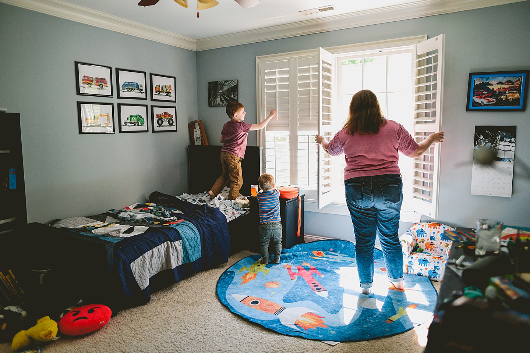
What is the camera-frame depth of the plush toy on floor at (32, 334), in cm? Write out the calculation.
Edge pixels: (12, 340), (57, 327)
Real size across the view ≈ 29.6 cm
Apparent size = √((57 - 12)² + (340 - 327)²) = 47 px
Focal length ≈ 350 px
Distance from the camera = focal length × real size / apparent size = 350 × 29.6 / 47 = 220.4 cm
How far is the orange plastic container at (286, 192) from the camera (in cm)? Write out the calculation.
Edge pixels: (277, 189), (298, 189)
Real size across the view ≈ 22.5 cm
Apparent size = 298 - 277 = 21 px
Distance from the camera = focal length × real size / apparent size = 350 × 22.5 / 21 = 375.0 cm
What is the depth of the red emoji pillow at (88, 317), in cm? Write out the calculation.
Edge pixels: (58, 328), (111, 311)
Real size across the view ≈ 37.1 cm
Apparent size = √((111 - 58)² + (328 - 311)²) = 56 px
Distance from the camera = focal length × real size / apparent size = 350 × 37.1 / 56 = 231.9 cm
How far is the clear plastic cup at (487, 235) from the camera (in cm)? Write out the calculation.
Edge pixels: (484, 219), (484, 255)
Real size across the view ≈ 15.3 cm
Apparent size = 255 - 219 = 36 px
Distance from the camera = focal length × real size / apparent size = 350 × 15.3 / 36 = 148.8 cm
